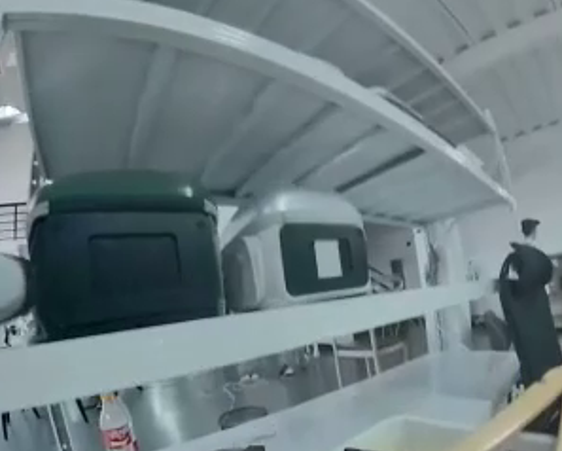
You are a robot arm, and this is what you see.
depth to point 337,408 = 90 cm
depth to point 528,268 = 72 cm
depth to point 538,158 = 361 cm
depth to point 426,82 = 108 cm
depth to point 279,306 = 52 cm
depth to point 315,252 = 58 cm
